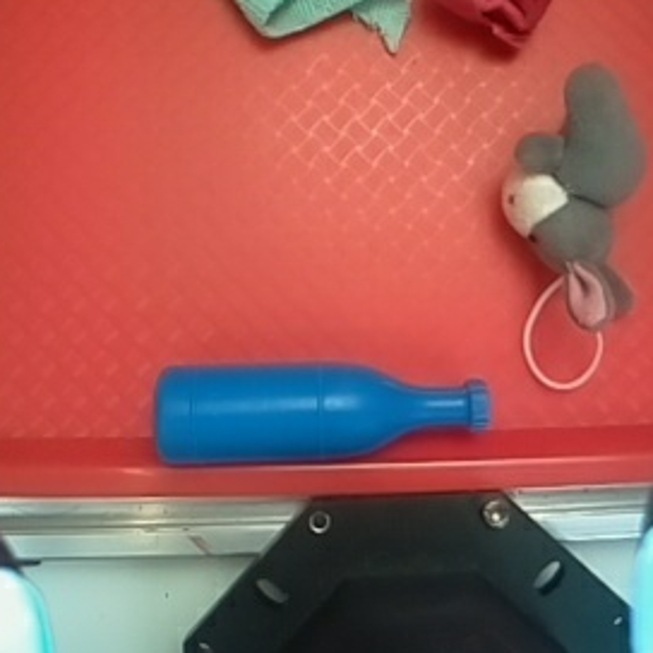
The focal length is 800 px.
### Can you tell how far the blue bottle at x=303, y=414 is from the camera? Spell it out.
twenty-five centimetres

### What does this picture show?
A robot's wrist or gripper camera looks at a red surface holding a toy bottle, a grey plush animal with a loop, and some pieces of fabric.

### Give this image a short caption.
Toys and cloth on a red tray

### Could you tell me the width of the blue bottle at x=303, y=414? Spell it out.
three centimetres

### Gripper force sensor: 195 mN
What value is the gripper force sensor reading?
195 mN

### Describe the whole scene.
A bottle lies on its side along the near edge of a red textured surface, with a grey plush animal off to the right. Parts of a green cloth and a dark red item show at the top. Along the bottom are a metal rail and a black mounting plate with holes and a screw.

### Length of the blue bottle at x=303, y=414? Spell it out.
eleven centimetres

